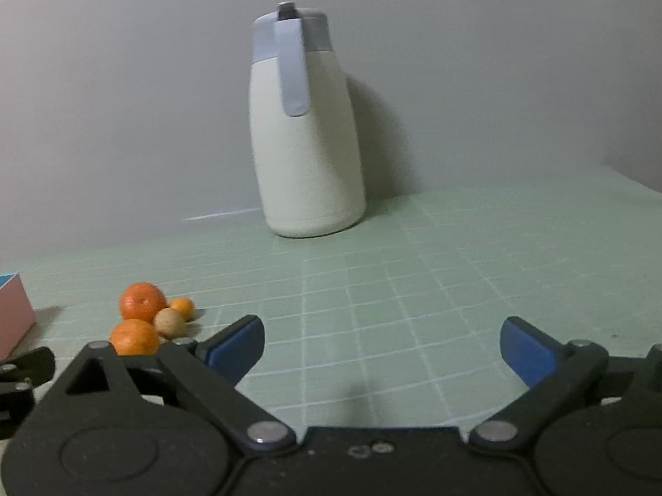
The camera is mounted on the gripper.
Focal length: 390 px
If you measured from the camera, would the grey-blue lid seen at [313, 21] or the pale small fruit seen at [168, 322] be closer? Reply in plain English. In the depth comparison of the grey-blue lid seen at [313, 21] and the pale small fruit seen at [168, 322], the closer one is the pale small fruit.
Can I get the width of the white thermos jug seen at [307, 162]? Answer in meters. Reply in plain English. The span of the white thermos jug seen at [307, 162] from edge to edge is 0.12 m.
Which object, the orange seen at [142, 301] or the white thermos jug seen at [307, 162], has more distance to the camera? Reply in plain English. Between the orange seen at [142, 301] and the white thermos jug seen at [307, 162], the object deeper in the scene is the white thermos jug.
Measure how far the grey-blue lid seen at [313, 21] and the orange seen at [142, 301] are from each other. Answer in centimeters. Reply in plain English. The distance from the grey-blue lid seen at [313, 21] to the orange seen at [142, 301] is 35 cm.
